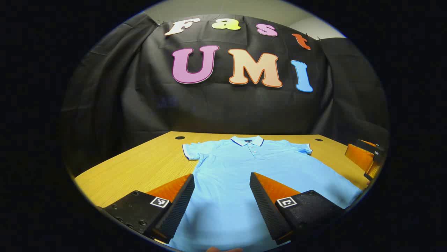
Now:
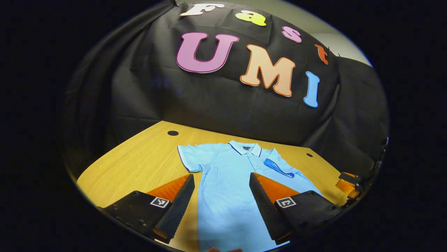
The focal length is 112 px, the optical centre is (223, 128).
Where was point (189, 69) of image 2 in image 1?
[185, 82]
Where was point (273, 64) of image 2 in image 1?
[256, 61]
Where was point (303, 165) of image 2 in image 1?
[311, 147]
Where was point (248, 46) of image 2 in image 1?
[229, 51]
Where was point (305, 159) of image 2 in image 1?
[314, 143]
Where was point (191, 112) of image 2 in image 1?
[195, 118]
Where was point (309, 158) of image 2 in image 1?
[319, 142]
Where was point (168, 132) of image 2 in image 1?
[175, 137]
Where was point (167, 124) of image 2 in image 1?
[175, 133]
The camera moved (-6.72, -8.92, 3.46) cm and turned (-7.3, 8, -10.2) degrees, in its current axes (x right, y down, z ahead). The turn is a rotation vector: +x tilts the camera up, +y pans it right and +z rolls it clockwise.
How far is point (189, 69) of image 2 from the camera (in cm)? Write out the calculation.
In image 1: (185, 82)
Lens distortion: too large to triangulate
Estimated depth ≈ 46.7 cm
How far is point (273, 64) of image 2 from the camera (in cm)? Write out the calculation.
In image 1: (256, 61)
Lens distortion: too large to triangulate
Estimated depth ≈ 47.8 cm
